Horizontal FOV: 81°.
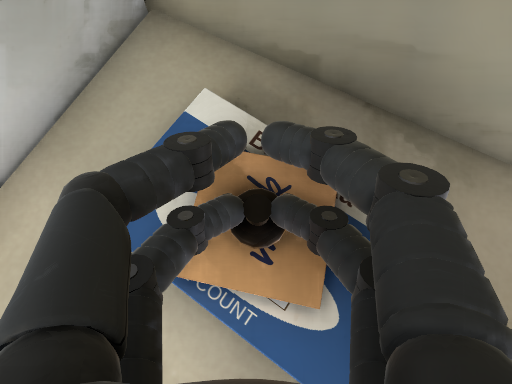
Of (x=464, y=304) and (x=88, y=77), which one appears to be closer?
(x=464, y=304)

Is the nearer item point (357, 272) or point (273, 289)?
point (357, 272)

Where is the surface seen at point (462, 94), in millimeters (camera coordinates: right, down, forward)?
(132, -62, 192)

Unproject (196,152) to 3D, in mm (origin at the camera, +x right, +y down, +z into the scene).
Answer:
(-19, -13, 98)

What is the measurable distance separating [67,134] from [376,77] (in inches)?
9.42

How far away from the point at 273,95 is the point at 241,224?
135 millimetres

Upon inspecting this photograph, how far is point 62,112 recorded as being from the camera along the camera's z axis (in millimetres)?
246

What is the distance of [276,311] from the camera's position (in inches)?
6.21

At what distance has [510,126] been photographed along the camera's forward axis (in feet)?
0.64

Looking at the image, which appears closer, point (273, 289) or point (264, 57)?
point (273, 289)

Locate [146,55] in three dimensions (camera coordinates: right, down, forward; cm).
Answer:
(-9.5, -11.8, 26.0)

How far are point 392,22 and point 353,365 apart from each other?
181 millimetres

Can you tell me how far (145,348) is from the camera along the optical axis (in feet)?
0.27

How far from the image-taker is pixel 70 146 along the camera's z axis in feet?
0.77

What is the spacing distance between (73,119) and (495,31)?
0.28 metres

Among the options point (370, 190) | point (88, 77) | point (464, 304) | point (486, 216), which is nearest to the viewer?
point (464, 304)

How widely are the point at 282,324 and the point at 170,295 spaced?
0.272 feet

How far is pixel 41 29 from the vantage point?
201 mm

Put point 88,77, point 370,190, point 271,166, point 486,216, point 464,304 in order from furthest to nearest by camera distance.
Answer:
point 88,77 → point 486,216 → point 271,166 → point 370,190 → point 464,304

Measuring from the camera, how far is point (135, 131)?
0.779 ft

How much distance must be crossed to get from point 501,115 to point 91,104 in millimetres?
297

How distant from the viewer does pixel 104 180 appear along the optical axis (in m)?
0.08

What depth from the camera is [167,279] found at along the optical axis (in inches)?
4.27
